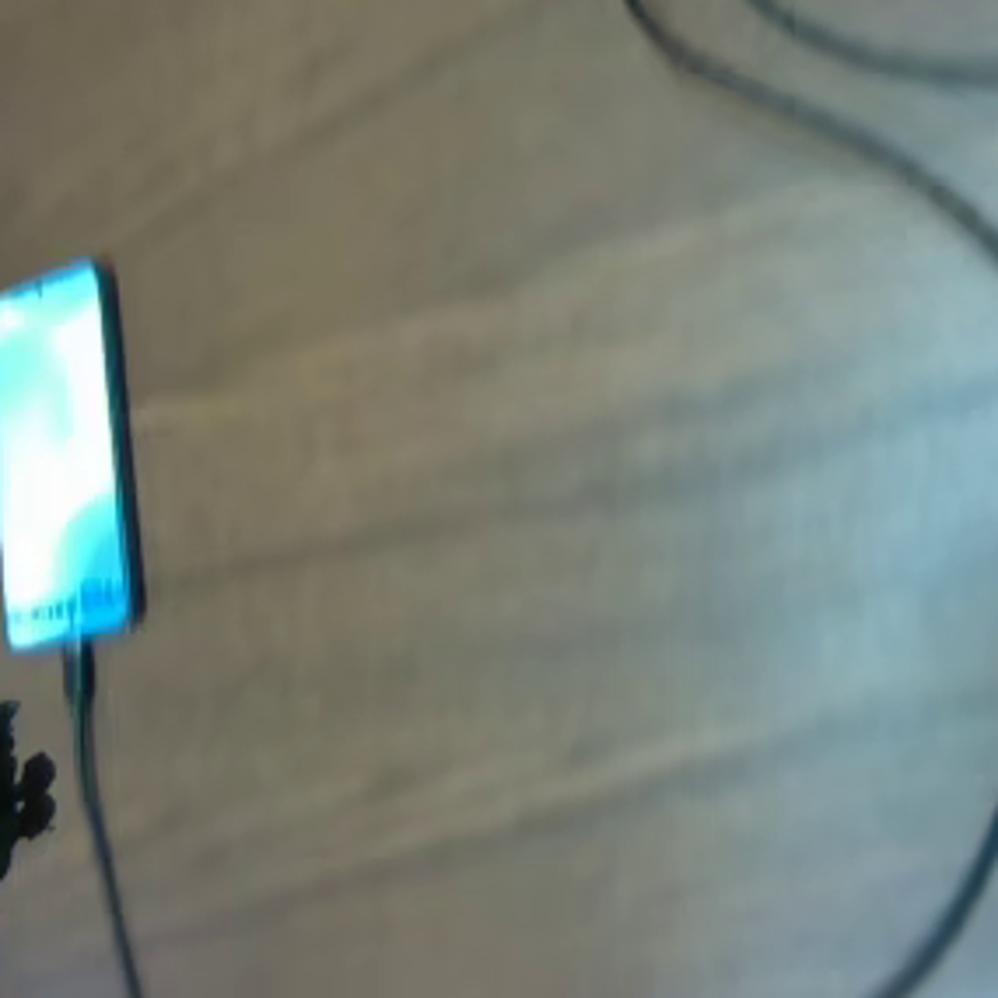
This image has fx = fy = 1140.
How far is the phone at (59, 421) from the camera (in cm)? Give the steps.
Actual size ≈ 16.2 cm
Edges: (48, 274), (76, 640)
Apparent size = √((76 - 48)² + (640 - 274)²) = 367 px
Distance from the camera = focal length × actual size / apparent size = 1140 × 16.2 / 367 = 50.3 cm
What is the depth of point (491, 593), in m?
0.402
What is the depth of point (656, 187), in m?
0.397
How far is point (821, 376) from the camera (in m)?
0.363
